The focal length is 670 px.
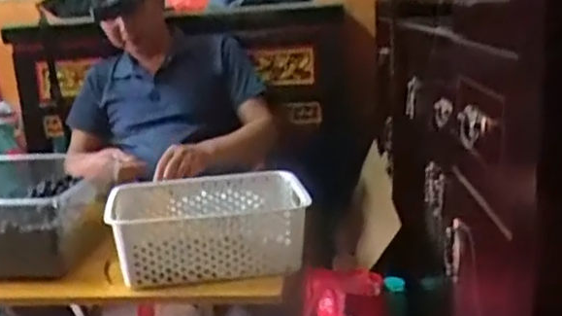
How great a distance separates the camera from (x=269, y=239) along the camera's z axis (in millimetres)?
996

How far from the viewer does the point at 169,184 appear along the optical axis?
114.1 centimetres

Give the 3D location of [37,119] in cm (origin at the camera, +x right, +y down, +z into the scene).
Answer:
(-71.1, -11.4, 191.6)

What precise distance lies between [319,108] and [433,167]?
0.69 meters

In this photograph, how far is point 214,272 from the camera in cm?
100.2

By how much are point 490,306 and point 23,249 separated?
80.1cm

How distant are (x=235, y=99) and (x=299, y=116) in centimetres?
33.2

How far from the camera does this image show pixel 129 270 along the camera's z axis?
3.207ft

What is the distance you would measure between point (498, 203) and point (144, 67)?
1.02 m

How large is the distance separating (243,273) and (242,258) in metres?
0.03

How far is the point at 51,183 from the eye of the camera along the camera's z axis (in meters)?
1.26

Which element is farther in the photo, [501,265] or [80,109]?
[80,109]

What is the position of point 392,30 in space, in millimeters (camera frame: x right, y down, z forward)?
(247, -282, 1515)

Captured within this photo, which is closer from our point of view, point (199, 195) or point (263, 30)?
point (199, 195)

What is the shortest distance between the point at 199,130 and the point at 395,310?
65.1 cm

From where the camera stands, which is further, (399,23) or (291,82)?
(291,82)

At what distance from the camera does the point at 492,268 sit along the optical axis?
1.14 m

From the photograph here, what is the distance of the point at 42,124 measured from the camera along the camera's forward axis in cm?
192.2

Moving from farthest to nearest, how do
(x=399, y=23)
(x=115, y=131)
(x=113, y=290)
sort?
(x=115, y=131)
(x=399, y=23)
(x=113, y=290)

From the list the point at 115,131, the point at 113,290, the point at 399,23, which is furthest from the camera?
the point at 115,131

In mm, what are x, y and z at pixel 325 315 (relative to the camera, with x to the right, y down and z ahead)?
(103, 364, 1533)

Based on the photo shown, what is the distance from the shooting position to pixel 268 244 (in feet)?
3.27

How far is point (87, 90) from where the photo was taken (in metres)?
1.77
